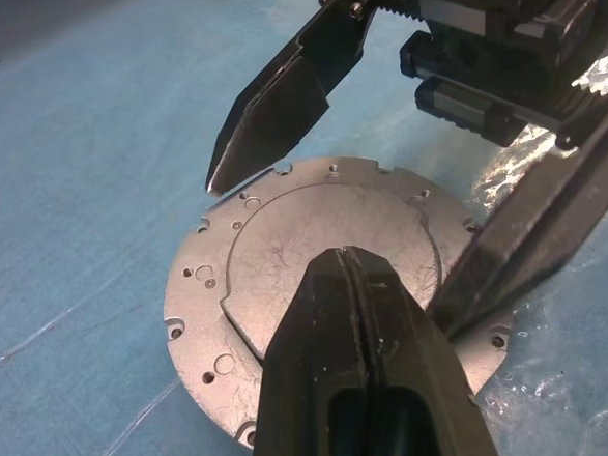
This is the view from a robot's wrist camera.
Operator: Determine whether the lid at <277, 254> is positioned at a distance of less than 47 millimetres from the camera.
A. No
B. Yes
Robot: A.
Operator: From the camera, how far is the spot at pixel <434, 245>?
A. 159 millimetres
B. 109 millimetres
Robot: B.
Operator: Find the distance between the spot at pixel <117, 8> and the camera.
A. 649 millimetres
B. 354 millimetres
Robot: B.
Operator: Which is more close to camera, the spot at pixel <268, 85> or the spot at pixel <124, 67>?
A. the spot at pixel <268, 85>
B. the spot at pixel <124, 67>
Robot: A.
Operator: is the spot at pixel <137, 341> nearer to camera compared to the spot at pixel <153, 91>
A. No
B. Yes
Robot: B.
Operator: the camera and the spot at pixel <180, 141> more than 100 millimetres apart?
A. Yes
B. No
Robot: A.
